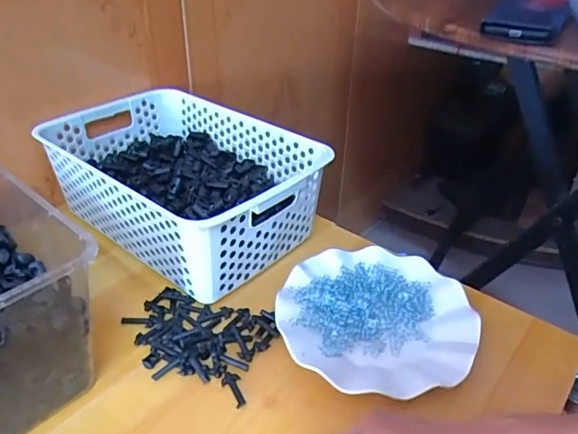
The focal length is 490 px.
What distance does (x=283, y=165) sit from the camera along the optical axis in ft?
1.962

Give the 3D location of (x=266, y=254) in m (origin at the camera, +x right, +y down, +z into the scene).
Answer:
(-0.024, 0.040, 0.523)

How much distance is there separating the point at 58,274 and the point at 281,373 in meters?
0.204

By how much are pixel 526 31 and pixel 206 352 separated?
461 mm

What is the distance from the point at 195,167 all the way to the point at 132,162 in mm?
91

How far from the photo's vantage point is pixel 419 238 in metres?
1.507

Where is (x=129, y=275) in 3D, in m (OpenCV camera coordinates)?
(-0.174, 0.064, 0.540)

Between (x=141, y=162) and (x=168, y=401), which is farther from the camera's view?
(x=141, y=162)

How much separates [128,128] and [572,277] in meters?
1.143

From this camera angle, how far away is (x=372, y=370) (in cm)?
42.9

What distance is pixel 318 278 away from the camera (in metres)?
0.507

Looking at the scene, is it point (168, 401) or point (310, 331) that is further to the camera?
point (310, 331)

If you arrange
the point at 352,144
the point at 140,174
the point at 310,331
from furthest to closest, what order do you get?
the point at 352,144
the point at 140,174
the point at 310,331

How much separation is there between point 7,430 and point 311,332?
0.251 m

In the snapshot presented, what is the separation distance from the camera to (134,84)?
27.15 inches

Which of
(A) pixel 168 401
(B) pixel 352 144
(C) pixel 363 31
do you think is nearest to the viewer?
(A) pixel 168 401

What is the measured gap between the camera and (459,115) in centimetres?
143.3

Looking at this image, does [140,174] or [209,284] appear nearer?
[209,284]

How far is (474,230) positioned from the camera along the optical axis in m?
1.450

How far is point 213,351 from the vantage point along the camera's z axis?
44.9cm

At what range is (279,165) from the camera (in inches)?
23.70

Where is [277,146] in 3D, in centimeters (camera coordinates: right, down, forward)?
(-1.3, -8.5, 59.4)

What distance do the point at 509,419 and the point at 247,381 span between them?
0.208 metres
